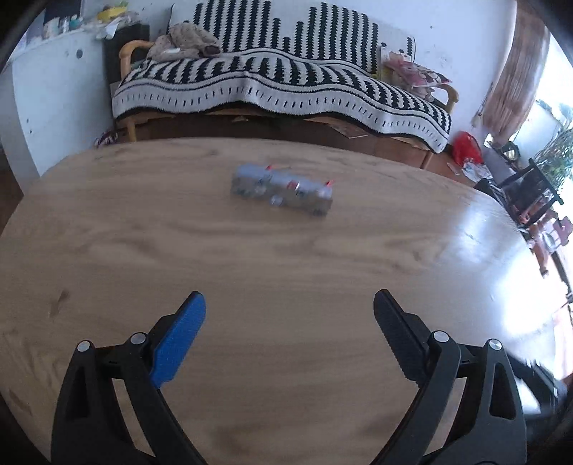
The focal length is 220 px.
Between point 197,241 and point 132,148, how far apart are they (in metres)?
0.25

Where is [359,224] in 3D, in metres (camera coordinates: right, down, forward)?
(0.085, -0.009, 0.251)

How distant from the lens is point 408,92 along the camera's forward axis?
87.6 centimetres

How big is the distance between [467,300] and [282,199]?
0.885 feet

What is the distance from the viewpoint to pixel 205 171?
270 mm

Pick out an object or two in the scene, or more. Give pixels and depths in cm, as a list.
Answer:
- oval wooden table [251,268]: 19.6 cm
- red bag [466,147]: 157.2 cm
- black-and-white striped blanket [287,82]: 71.1 cm

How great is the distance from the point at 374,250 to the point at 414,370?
0.587 feet

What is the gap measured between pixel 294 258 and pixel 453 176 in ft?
6.33

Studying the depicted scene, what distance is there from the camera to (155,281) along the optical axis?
0.17 m

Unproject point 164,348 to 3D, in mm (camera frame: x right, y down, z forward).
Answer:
(-46, 44, 64)

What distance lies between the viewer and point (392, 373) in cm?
14.8

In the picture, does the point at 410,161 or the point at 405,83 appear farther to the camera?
the point at 410,161

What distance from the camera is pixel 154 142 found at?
0.995ft

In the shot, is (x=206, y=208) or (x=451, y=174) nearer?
(x=206, y=208)

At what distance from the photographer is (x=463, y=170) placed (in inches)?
63.95

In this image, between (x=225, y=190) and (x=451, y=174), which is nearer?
(x=225, y=190)

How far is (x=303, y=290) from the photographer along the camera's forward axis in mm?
190

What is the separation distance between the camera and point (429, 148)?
937 millimetres
